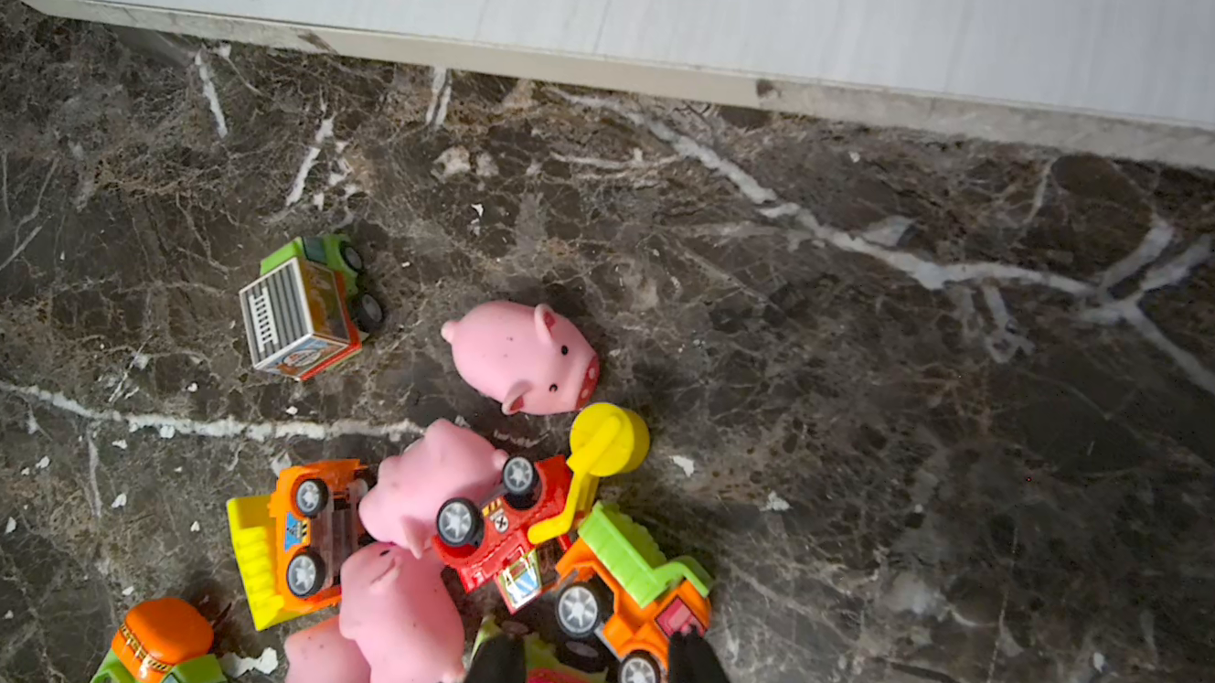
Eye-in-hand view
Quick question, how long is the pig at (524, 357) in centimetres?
4.7 centimeters.

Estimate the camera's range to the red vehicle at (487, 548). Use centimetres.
18.1 centimeters.

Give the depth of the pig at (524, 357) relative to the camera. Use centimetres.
18.9 centimeters.

